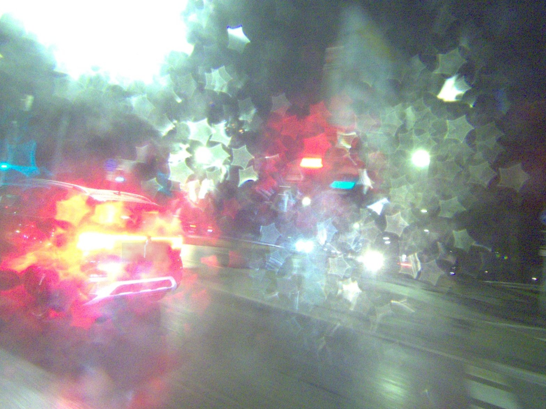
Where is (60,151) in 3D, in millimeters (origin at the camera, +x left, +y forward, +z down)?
(8133, 13513, -1940)

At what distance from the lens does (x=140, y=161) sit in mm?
16954

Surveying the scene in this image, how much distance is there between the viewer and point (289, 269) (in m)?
13.0

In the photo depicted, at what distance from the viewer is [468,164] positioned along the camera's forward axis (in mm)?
27203

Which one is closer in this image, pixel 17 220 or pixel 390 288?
pixel 17 220

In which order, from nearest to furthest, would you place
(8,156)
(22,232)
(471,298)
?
(22,232) → (471,298) → (8,156)

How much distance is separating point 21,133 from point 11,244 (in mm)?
25268

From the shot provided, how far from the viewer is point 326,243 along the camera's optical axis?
6.74m

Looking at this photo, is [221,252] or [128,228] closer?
[128,228]

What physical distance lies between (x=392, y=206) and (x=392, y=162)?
956 millimetres

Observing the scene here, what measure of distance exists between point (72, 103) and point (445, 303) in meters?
15.0

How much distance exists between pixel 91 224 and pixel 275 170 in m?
8.01

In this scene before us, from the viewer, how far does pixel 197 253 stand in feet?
15.2

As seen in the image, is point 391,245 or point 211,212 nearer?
point 391,245

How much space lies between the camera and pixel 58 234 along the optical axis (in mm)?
3847

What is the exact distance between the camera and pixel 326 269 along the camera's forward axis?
14.8m

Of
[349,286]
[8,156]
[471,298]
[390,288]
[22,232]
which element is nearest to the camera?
[22,232]

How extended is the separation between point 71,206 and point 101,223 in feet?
2.13

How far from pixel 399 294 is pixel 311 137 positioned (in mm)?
6634

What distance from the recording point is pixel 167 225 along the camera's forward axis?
4810 millimetres

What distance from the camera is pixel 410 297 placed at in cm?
1045

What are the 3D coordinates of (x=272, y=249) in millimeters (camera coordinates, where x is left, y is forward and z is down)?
(14, 25363, 3205)

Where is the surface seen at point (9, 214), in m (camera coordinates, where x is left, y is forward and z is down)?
(3.63, 4.87, 0.14)
